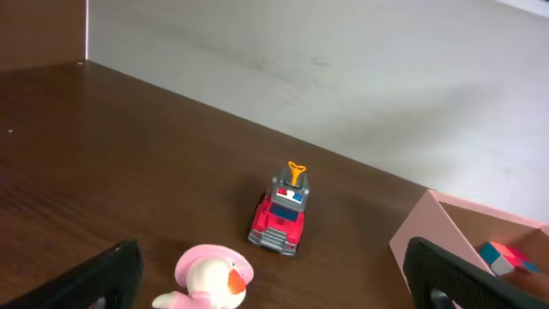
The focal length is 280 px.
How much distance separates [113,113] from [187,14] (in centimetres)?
25.8

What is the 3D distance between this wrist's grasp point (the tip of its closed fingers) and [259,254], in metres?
0.239

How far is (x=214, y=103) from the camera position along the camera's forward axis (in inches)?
25.30

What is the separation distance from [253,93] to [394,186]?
0.360 metres

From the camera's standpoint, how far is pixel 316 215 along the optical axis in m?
0.415

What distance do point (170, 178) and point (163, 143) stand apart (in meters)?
0.093

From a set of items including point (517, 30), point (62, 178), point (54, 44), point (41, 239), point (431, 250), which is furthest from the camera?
point (54, 44)

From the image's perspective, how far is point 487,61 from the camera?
1.649 ft

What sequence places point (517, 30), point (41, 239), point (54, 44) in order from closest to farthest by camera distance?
1. point (41, 239)
2. point (517, 30)
3. point (54, 44)

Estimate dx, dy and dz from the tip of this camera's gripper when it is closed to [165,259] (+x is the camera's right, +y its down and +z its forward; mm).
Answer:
(-108, 70, 181)

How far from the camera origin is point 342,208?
0.452 meters

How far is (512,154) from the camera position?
1.847ft

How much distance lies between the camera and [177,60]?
24.30 inches

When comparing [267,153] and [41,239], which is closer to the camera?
[41,239]

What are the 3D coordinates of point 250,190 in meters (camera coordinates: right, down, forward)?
(-0.038, 0.053, 0.417)

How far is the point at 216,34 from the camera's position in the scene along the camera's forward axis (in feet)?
1.898

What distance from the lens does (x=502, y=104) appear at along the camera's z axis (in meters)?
0.528

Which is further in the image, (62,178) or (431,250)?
(62,178)

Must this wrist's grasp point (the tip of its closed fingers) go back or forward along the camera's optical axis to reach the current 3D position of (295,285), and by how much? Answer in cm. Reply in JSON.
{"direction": "forward", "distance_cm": 20.2}

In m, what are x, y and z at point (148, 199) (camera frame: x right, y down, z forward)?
(-0.154, 0.054, 0.339)

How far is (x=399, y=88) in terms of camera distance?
552mm

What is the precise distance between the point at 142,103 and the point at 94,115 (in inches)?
4.17

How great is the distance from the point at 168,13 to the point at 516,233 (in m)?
0.717

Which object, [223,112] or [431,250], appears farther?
[223,112]

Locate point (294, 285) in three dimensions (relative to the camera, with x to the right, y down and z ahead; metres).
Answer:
(0.021, 0.139, 0.297)

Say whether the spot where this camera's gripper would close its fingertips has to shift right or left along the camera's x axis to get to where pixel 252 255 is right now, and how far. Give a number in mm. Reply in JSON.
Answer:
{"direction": "left", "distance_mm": 25}

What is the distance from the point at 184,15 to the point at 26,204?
0.457 m
